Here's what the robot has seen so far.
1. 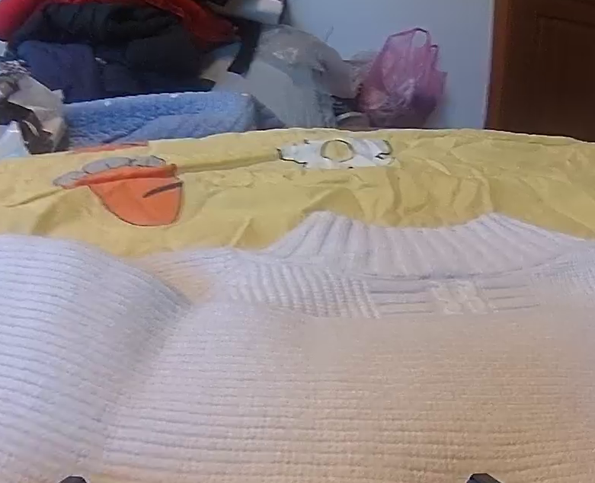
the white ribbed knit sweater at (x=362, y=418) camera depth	0.165 m
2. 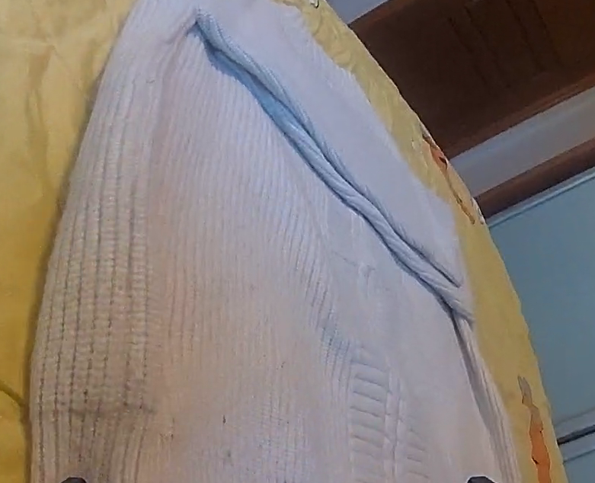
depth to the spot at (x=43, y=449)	0.132 m
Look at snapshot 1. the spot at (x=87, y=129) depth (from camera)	0.698 m
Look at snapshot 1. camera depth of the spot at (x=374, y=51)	2.025 m
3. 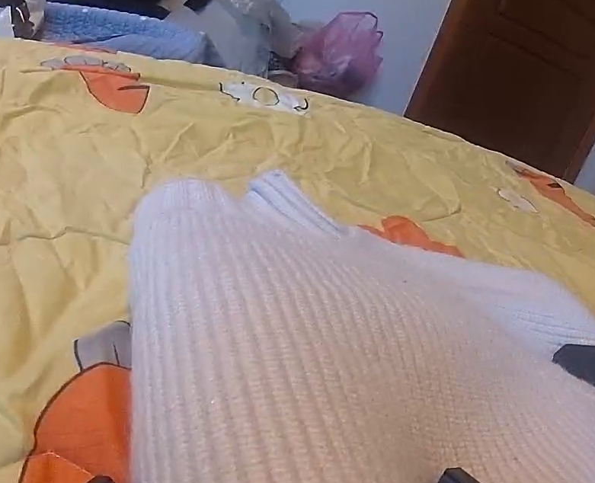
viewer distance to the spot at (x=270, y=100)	0.609 m
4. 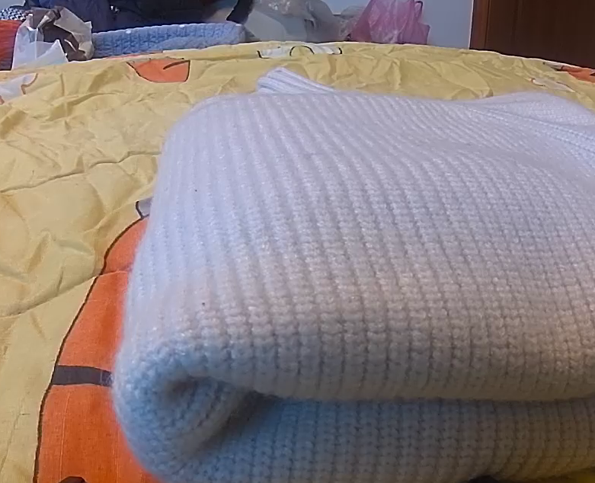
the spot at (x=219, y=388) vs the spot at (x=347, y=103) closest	the spot at (x=219, y=388)
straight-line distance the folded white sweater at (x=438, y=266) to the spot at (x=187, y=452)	0.070 m
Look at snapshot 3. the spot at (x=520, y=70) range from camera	2.283 m
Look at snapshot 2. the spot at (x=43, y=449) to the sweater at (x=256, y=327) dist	0.122 m
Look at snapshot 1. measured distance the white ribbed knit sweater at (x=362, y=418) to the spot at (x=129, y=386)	0.075 m
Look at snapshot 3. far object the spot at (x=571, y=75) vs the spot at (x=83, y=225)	the spot at (x=571, y=75)
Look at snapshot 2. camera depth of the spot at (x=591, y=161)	1.578 m
